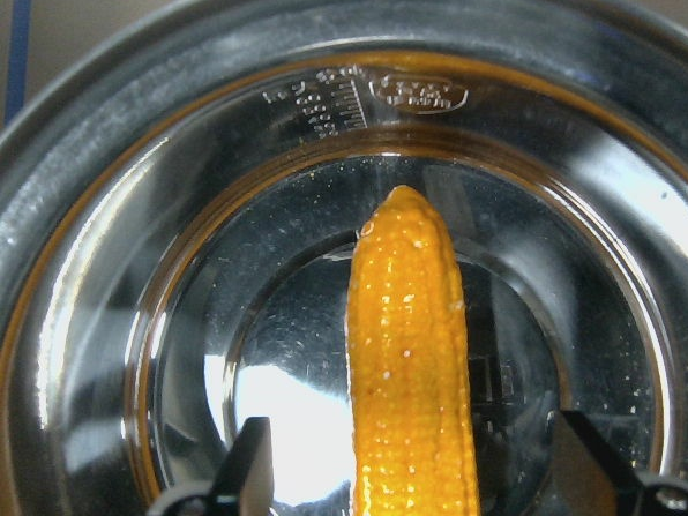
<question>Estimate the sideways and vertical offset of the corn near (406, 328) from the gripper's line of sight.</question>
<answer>2 millimeters to the left, then 32 millimeters up</answer>
